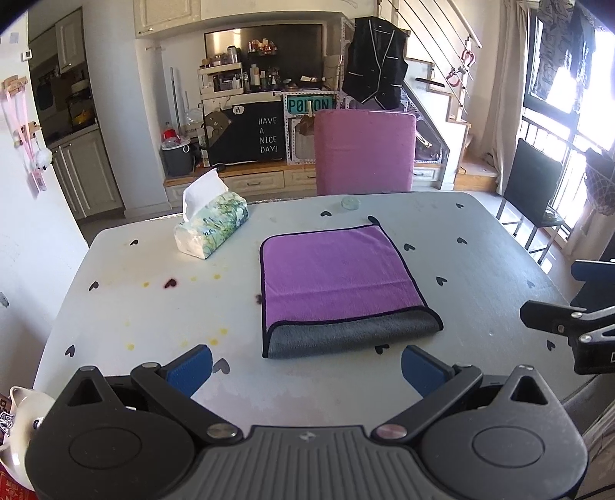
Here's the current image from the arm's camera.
As for the surface at x=334, y=78 and the surface at x=91, y=280, the farther away is the surface at x=334, y=78.
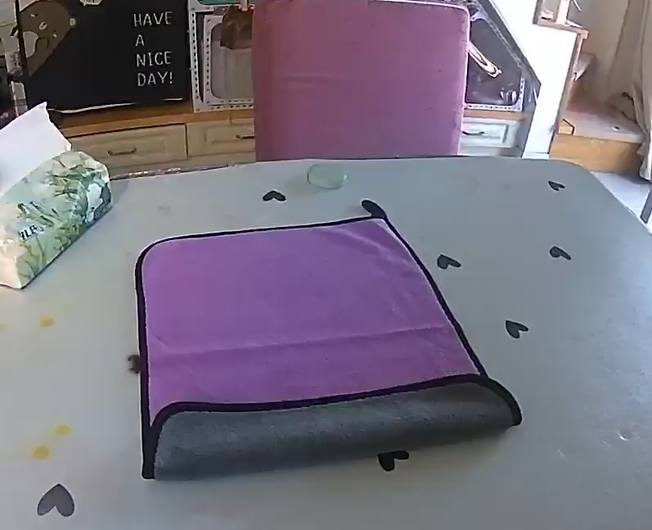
As for the surface at x=559, y=347 and the surface at x=496, y=120, the farther away is the surface at x=496, y=120.
